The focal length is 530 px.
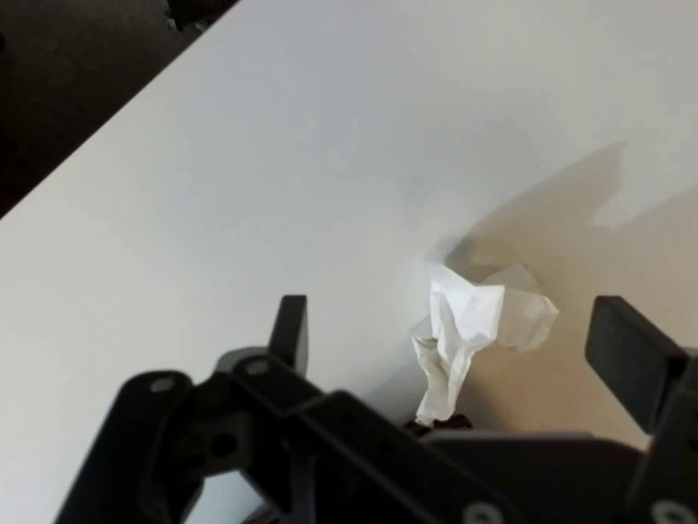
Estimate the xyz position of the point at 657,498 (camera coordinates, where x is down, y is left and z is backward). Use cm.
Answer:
(3.2, -4.2, -7.2)

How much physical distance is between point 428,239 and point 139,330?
15.0 cm

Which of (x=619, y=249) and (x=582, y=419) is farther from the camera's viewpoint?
(x=582, y=419)

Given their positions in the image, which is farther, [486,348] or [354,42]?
[486,348]

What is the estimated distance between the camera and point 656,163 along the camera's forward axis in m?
0.255

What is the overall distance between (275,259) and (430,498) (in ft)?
0.638

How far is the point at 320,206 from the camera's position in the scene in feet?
0.829

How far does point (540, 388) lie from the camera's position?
282 millimetres

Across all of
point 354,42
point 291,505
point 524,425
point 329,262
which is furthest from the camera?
point 524,425

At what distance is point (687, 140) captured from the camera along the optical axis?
0.253 meters

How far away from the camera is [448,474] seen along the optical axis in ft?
0.251

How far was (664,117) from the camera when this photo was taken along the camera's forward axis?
0.820 ft

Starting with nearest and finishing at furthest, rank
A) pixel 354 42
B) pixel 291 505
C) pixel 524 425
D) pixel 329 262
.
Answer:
pixel 291 505 < pixel 354 42 < pixel 329 262 < pixel 524 425

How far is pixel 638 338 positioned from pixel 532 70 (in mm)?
151

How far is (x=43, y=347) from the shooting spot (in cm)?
26.6

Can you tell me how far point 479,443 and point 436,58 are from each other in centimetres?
18.9

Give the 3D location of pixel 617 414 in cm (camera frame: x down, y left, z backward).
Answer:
(8.2, -14.5, -28.9)

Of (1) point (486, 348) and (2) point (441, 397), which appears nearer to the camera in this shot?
(2) point (441, 397)

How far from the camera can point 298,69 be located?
237 millimetres

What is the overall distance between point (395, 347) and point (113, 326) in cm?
14.1

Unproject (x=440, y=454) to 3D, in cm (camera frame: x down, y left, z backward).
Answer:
(3.0, -1.4, -8.2)

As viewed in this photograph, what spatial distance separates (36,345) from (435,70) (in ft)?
0.767

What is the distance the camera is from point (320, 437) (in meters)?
0.088
